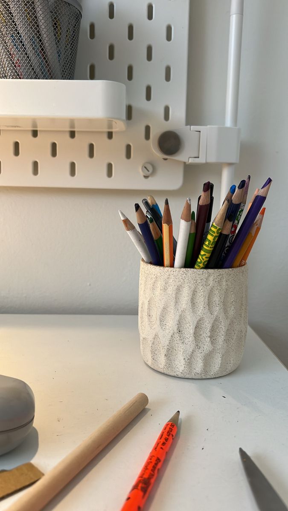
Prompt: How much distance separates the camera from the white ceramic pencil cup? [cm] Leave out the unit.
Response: 48.1

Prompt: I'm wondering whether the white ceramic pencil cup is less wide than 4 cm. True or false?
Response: false

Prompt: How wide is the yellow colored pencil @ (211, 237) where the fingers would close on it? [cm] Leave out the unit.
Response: 0.9

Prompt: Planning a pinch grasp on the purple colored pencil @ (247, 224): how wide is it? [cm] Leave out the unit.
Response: 0.8

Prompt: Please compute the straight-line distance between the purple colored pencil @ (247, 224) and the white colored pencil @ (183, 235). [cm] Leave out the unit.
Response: 5.7

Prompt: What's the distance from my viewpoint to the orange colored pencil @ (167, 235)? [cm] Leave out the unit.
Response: 48.5

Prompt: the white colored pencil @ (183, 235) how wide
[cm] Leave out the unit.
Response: 0.9

